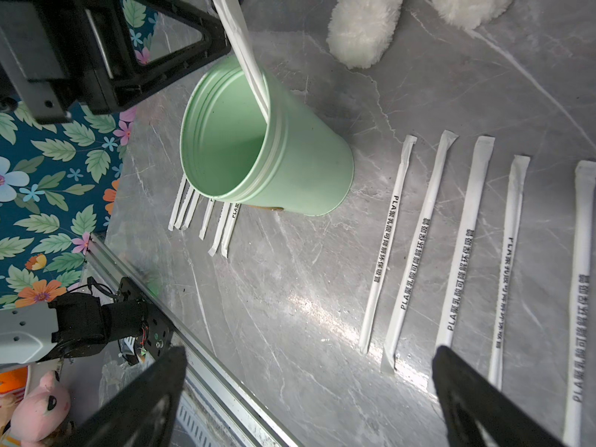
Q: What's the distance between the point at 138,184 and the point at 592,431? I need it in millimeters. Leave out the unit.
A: 734
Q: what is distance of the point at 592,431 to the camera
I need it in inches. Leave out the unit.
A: 7
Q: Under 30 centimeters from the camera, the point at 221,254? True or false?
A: false
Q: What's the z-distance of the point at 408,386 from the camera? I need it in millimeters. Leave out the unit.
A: 253
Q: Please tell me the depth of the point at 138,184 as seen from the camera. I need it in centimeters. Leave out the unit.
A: 57
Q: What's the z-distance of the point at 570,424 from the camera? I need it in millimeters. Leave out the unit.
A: 191
